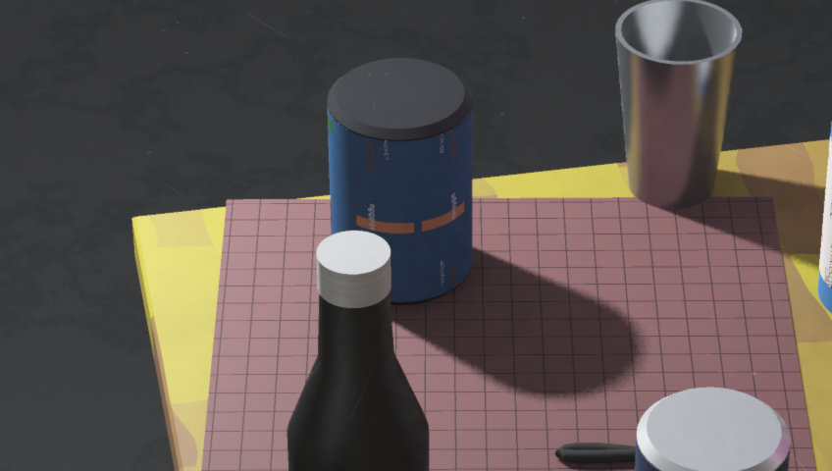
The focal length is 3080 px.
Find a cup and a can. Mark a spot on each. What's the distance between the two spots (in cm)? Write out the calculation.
Cup: at (675, 96), depth ~ 161.6 cm
Can: at (405, 170), depth ~ 154.5 cm
Difference across the image ~ 14.7 cm
Depth difference = 161.6 - 154.5 = 7.1 cm
Total distance = sqrt(difference across the image**2 + depth difference**2) = sqrt(14.7**2 + 7.1**2) = 16.3 cm
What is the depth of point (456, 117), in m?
1.55
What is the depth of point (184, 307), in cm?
160.1
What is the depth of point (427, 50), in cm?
316.2
